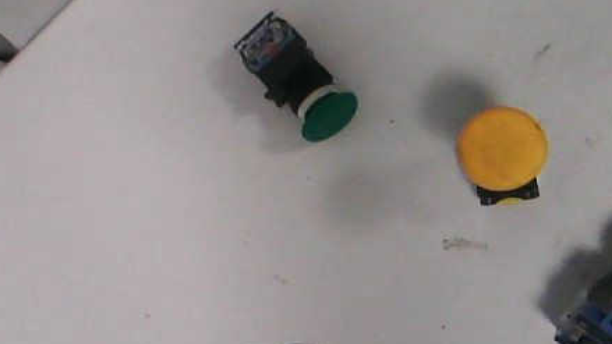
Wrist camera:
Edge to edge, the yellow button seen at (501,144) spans 3.9 cm.
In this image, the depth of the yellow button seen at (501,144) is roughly 30.5 cm.
